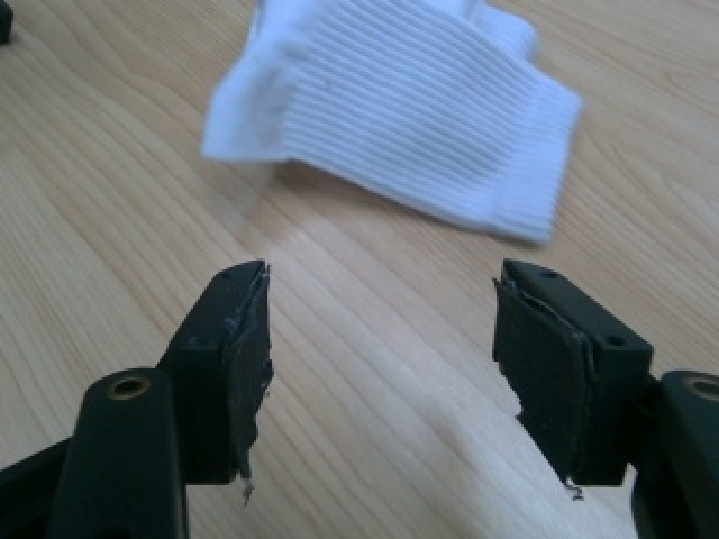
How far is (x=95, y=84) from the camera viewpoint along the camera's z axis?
24.2 cm

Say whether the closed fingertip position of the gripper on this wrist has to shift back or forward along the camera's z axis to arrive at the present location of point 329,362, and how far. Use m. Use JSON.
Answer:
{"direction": "forward", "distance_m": 0.053}

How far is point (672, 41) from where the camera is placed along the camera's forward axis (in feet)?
0.742

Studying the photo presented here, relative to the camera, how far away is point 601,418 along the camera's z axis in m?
0.073

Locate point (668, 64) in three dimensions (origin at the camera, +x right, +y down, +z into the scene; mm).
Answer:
(136, -91, 220)

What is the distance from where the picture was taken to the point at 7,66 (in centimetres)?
25.4

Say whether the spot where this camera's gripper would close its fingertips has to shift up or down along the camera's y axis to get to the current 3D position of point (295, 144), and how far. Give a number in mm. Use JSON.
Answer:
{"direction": "up", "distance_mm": 52}

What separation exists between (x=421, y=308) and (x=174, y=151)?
0.432 ft

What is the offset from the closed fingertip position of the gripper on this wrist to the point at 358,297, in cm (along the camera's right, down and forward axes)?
(-0.5, 0.4, 6.4)

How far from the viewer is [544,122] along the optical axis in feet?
0.640

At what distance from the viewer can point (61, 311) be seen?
0.598ft

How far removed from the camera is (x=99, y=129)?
8.92 inches

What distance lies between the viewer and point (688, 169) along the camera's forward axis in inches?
7.57

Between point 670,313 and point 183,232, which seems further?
point 183,232

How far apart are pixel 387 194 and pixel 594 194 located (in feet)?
0.260

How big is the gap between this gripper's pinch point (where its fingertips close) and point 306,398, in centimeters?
6.4

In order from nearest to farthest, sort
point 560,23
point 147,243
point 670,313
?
point 670,313
point 147,243
point 560,23

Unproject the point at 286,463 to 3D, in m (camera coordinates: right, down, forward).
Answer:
(-0.023, 0.061, 0.152)

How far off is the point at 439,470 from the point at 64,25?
300 millimetres

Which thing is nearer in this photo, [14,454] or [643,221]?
[14,454]

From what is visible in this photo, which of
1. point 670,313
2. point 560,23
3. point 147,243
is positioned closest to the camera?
point 670,313

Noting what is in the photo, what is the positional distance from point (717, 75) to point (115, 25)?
29.7 cm

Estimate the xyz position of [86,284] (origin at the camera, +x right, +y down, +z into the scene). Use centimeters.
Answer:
(-10.7, 0.6, 18.7)

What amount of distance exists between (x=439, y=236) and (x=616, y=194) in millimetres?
70

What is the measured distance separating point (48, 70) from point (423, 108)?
0.205 meters

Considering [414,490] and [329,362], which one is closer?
[414,490]

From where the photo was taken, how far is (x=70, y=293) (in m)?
0.186
